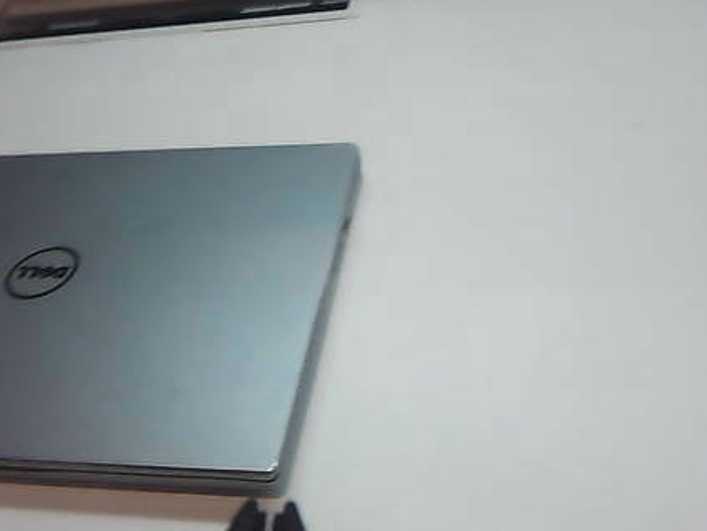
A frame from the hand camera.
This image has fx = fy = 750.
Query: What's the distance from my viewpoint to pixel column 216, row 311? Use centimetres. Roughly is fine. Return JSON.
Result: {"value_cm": 37}
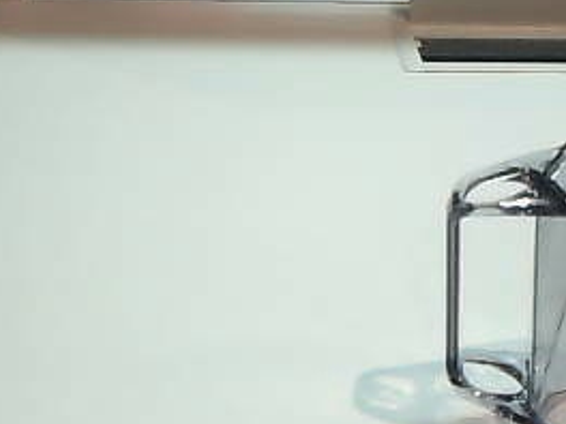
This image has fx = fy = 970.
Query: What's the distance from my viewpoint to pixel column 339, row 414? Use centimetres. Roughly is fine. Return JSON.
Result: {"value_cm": 35}
